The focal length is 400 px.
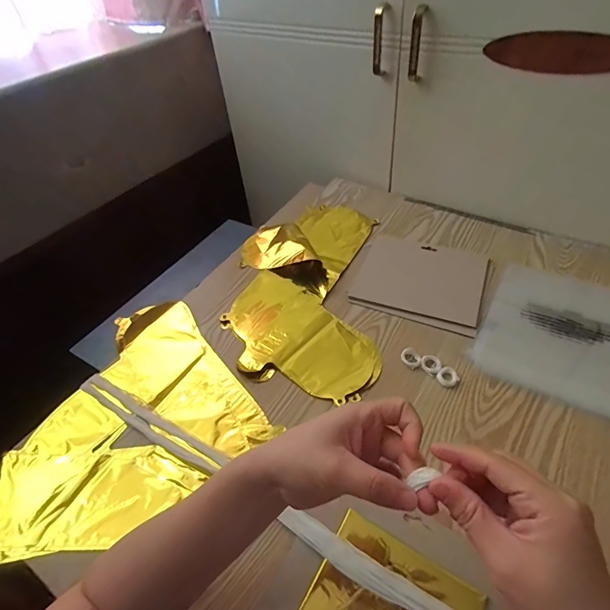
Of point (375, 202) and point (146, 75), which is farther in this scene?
point (146, 75)

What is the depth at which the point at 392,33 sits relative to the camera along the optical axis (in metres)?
0.662

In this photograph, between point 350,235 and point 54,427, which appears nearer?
point 54,427

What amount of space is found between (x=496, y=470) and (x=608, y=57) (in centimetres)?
60.4

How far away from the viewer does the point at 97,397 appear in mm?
534

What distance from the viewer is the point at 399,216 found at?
2.563ft

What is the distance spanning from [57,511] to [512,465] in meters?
0.479

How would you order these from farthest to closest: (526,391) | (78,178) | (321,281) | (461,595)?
(78,178) → (321,281) → (526,391) → (461,595)

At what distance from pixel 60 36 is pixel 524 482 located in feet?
5.099

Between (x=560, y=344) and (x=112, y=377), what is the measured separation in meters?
0.622

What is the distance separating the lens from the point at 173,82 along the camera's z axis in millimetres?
940

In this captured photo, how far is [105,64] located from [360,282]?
2.323 ft

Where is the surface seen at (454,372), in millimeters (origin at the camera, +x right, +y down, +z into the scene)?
(196, 88, 517)

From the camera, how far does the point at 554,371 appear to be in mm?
512

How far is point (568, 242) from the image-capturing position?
2.241 ft

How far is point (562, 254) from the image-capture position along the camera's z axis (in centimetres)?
66.6

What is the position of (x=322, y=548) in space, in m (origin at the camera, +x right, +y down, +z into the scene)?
(0.017, 0.239, 0.389)

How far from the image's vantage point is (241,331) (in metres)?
0.596

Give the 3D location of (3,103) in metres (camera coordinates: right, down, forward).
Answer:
(-0.525, -0.351, 0.689)

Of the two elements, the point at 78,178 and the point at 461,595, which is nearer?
the point at 461,595

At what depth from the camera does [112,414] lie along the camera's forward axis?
513 millimetres

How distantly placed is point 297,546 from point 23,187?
0.876 meters

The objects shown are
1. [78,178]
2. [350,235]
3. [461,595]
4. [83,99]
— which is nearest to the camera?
[461,595]
